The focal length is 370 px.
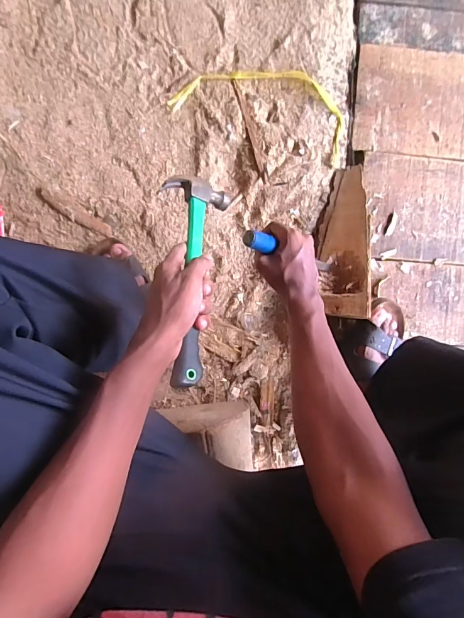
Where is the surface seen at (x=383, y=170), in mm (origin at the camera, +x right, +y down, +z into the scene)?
(270, -247, 671)

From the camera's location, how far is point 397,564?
25.3 cm

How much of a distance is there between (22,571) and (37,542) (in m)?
0.02

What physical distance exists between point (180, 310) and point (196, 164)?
1.367ft

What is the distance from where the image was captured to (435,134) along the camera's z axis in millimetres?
680

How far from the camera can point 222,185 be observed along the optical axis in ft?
2.26

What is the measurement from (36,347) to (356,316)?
0.46 m

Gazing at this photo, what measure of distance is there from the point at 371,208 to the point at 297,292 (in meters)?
0.30

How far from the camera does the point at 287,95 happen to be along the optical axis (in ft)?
2.19

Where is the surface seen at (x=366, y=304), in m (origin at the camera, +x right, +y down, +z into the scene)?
(0.217, -0.006, 0.601)

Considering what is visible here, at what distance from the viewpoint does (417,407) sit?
1.511 ft

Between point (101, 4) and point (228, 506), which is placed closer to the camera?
point (228, 506)

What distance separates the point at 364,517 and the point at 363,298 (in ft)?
1.25

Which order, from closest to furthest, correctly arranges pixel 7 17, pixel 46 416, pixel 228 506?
1. pixel 46 416
2. pixel 228 506
3. pixel 7 17

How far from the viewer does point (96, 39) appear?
668 millimetres

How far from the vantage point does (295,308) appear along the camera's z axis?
1.532ft

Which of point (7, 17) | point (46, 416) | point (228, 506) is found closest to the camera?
point (46, 416)

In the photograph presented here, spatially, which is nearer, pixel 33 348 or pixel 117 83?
pixel 33 348

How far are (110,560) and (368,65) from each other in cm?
81.5

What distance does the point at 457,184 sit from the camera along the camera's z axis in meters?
0.69

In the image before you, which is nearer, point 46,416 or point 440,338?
point 46,416

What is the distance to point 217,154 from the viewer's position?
2.218 ft

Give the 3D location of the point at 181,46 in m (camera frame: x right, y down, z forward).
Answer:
(-0.090, -0.466, 0.671)
